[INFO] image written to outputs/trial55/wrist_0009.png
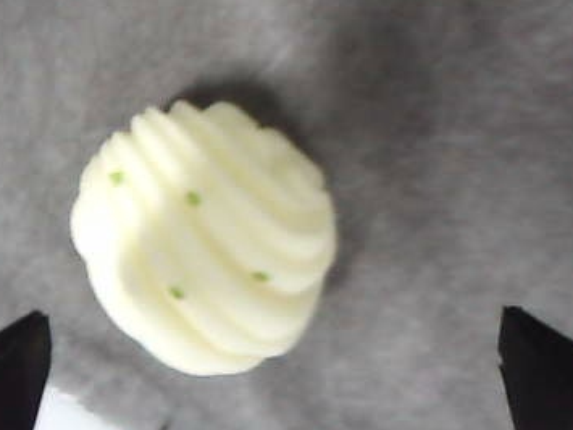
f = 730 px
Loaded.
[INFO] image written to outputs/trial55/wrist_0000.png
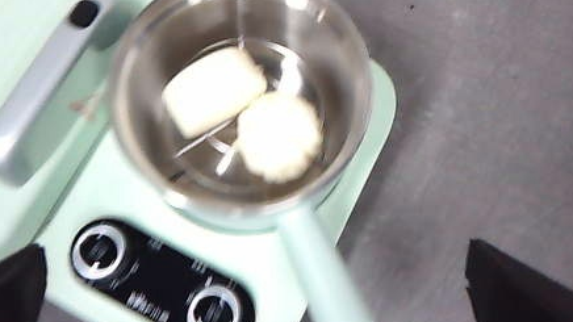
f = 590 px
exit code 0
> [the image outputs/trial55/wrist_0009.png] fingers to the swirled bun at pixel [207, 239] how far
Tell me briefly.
About 23 millimetres.
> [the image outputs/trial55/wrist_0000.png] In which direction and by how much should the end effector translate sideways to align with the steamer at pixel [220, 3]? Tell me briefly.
Should be 23 millimetres left.
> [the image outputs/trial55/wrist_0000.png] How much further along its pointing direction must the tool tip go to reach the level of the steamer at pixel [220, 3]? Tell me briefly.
The steamer at pixel [220, 3] is 271 millimetres ahead.
